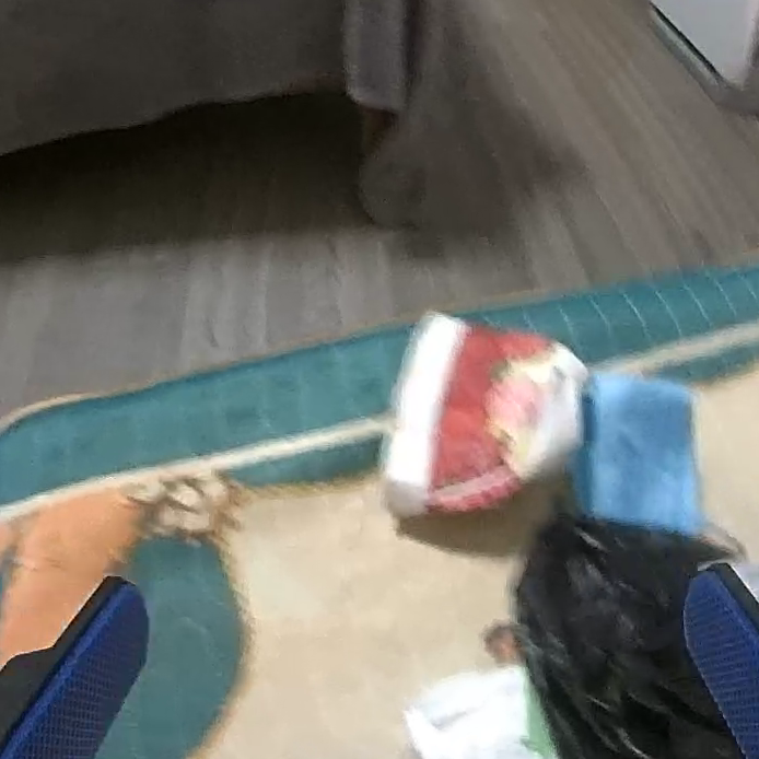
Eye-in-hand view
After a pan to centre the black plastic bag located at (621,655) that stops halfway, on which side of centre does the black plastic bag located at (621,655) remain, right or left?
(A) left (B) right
(B)

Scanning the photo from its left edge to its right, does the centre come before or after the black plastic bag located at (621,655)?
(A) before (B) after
(A)

